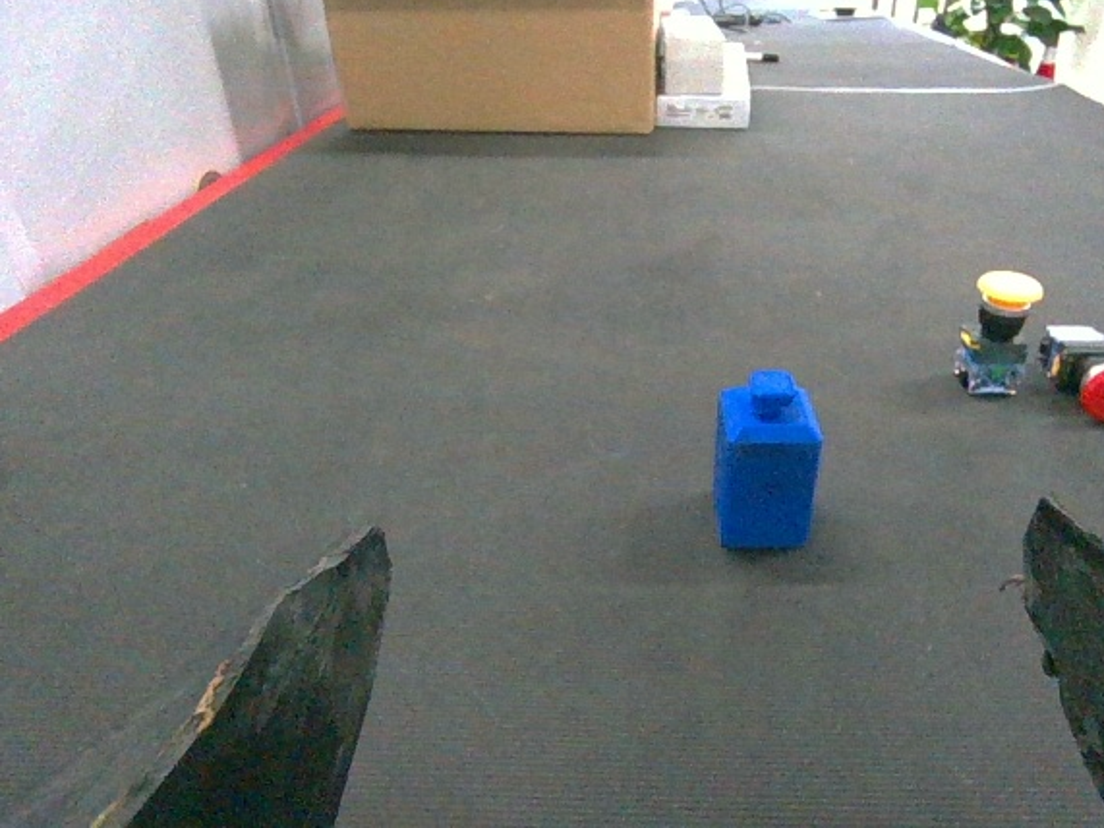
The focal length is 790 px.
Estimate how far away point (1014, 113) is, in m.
1.28
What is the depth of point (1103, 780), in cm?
8.5
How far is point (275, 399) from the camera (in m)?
0.54
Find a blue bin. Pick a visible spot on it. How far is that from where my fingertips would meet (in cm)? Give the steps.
Where the fingertips would meet: pixel (703, 557), depth ≈ 10.0 cm
Blue bin: pixel (770, 442), depth ≈ 37.1 cm
Ahead = object depth − fingertip depth = 37.1 − 10.0 = 27.1 cm
Right of the fingertips ≈ 5.5 cm
Down from the fingertips ≈ 0.7 cm
Straight-line distance = √(ahead² + right² + down²) = √(27.1² + 5.5² + 0.7²) = 27.7 cm
